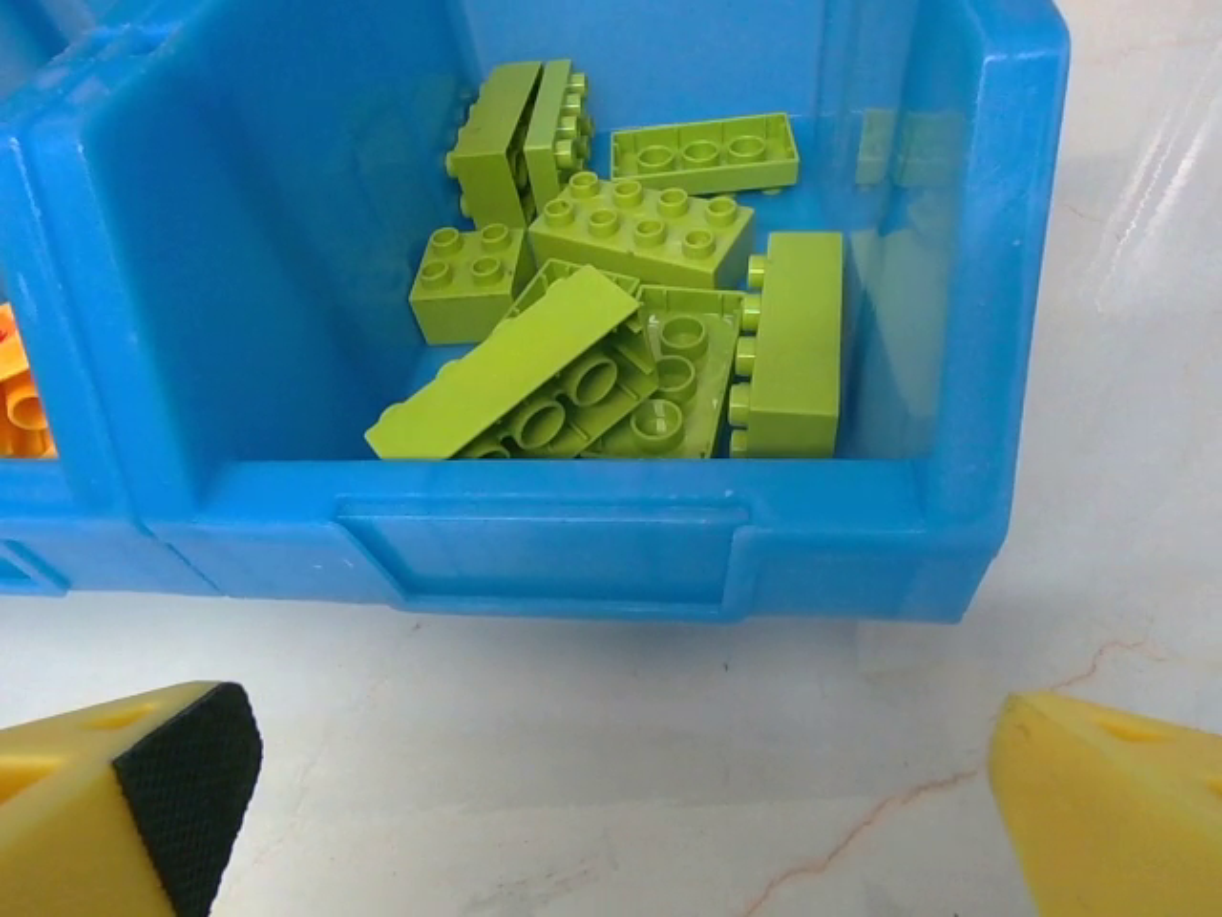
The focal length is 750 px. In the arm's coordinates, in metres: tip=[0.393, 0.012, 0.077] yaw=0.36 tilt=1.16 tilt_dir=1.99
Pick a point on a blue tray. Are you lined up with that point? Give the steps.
Blue tray: at (552, 545)
Where the gripper would land if lowered straight down: (658, 846)
Gap right in the image: about -0.015 m
Gap up in the image: about 0.041 m
Image right, in the arm's axes = (cos(yaw), sin(yaw)) = (cos(0.36), sin(0.36)) = (0.936, 0.352)
Image up, in the arm's axes = (-sin(yaw), cos(yaw)) = (-0.352, 0.936)
Move = gap right * image right + gap up * image up = -0.015 * (0.936, 0.352) + 0.041 * (-0.352, 0.936) = (-0.028, 0.033) m
New position = tip + move = (0.393, 0.012) + (-0.028, 0.033) = (0.365, 0.045) m
Length of the move = sqrt((-0.028)^2 + 0.033^2) = 0.043 m
Lined up (within 0.02 m)? 0.043 >= 0.02, so no
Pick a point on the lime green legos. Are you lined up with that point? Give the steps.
Lime green legos: at (611, 325)
Where the gripper would land if lowered straight down: (658, 846)
Gap right in the image: about -0.004 m
Gap up in the image: about 0.094 m
Image right, in the arm's axes = (cos(yaw), sin(yaw)) = (cos(0.36), sin(0.36)) = (0.936, 0.352)
Image up, in the arm's axes = (-sin(yaw), cos(yaw)) = (-0.352, 0.936)
Move = gap right * image right + gap up * image up = -0.004 * (0.936, 0.352) + 0.094 * (-0.352, 0.936) = (-0.037, 0.087) m
New position = tip + move = (0.393, 0.012) + (-0.037, 0.087) = (0.356, 0.099) m
Length of the move = sqrt((-0.037)^2 + 0.087^2) = 0.095 m
Lined up (within 0.02 m)? 0.095 >= 0.02, so no
